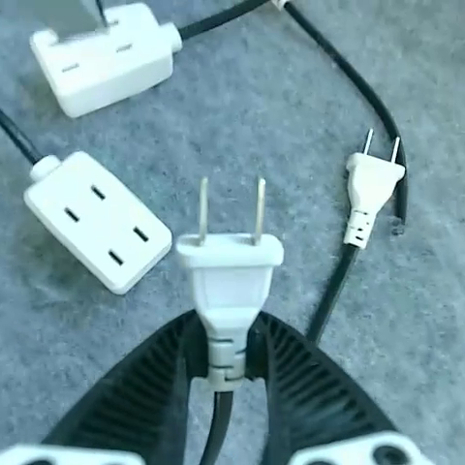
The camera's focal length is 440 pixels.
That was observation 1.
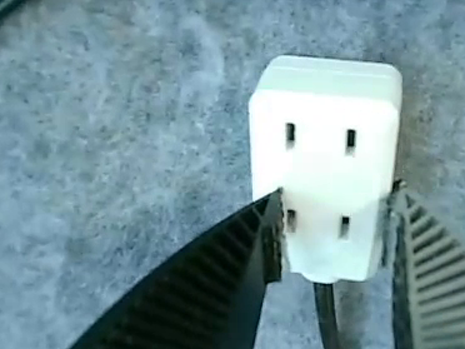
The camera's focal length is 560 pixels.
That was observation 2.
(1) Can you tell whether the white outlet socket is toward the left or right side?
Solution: right
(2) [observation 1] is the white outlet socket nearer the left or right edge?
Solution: left
